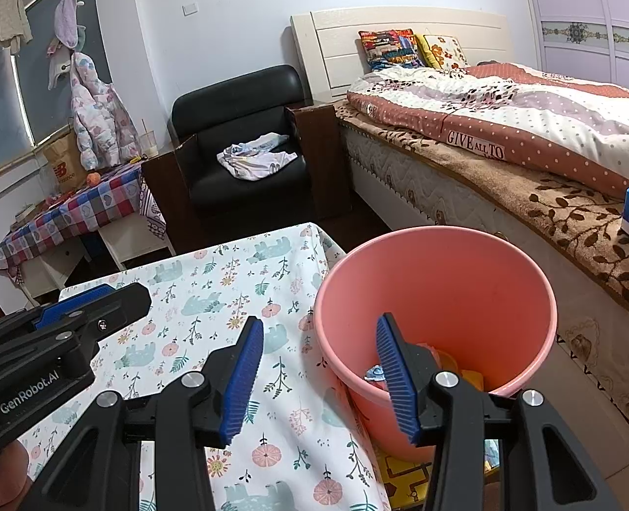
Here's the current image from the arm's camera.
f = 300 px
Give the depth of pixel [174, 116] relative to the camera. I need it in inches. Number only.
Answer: 60.8
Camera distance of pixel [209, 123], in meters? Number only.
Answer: 1.553
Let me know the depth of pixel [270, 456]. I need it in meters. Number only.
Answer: 0.192
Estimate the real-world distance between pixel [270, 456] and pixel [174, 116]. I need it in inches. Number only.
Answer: 73.2
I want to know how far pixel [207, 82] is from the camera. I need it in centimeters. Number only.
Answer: 160.3
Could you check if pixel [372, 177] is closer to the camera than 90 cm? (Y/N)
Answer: N
